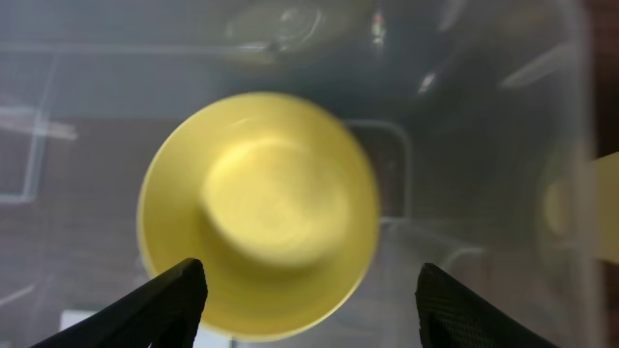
(1) Which vertical way does the arm shift, in its camera's picture, to aim straight at the container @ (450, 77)?
Solution: Up.
(2) Is the gripper currently to the right of the yellow cup, so that it must move left?
Solution: Yes.
(3) In this wrist-cam shot, is the container right of the fingers?
Solution: Yes.
(4) How far ahead of the fingertips, in the direction they point, is the container? A rough figure will do. Write numbers in words.
Solution: One hundred sixty-seven millimetres.
